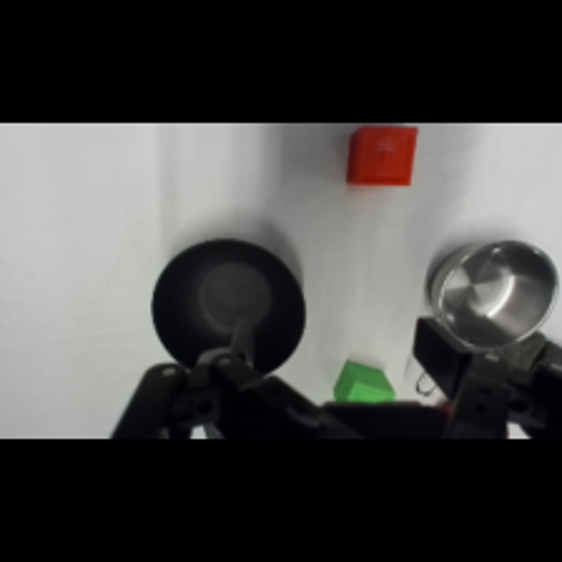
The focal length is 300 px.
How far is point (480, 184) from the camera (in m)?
0.364
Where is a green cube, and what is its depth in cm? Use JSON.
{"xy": [357, 382], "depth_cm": 38.9}
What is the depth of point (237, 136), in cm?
35.0
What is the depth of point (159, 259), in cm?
39.4
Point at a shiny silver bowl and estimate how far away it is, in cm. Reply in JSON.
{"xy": [487, 297], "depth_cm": 39.9}
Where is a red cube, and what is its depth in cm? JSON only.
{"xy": [380, 154], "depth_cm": 30.9}
